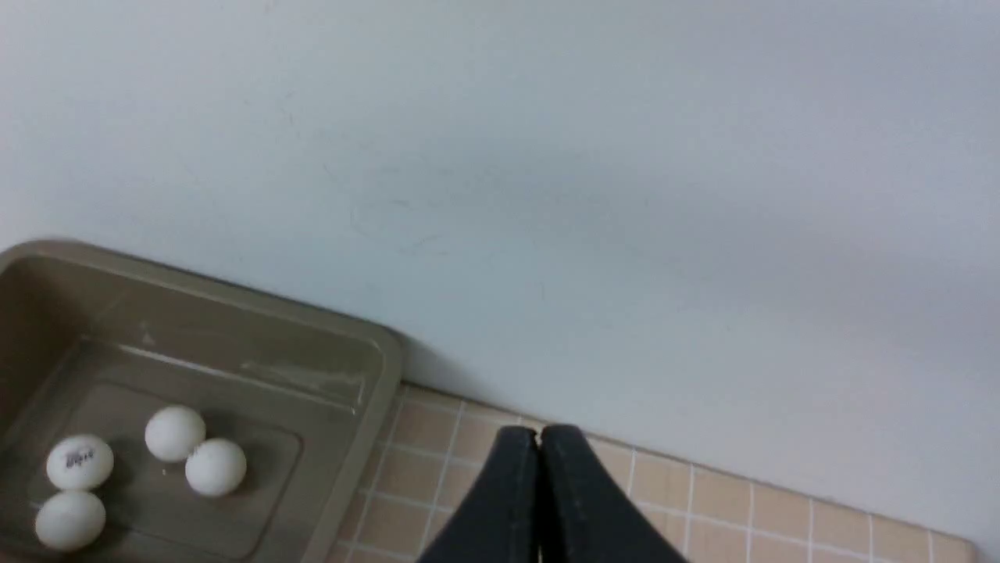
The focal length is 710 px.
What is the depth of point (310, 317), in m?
0.502
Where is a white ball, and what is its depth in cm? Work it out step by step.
Position in the image: (175, 428)
Opposite edges: (155, 413), (192, 451)
Size in pixels = √((192 - 155)² + (451 - 413)²) = 53 px
Real size ≈ 3.9 cm
Depth = focal length × real size / size in pixels = 710 × 3.9 / 53 = 52.2 cm
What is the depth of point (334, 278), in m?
0.471
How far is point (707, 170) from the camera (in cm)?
30.3
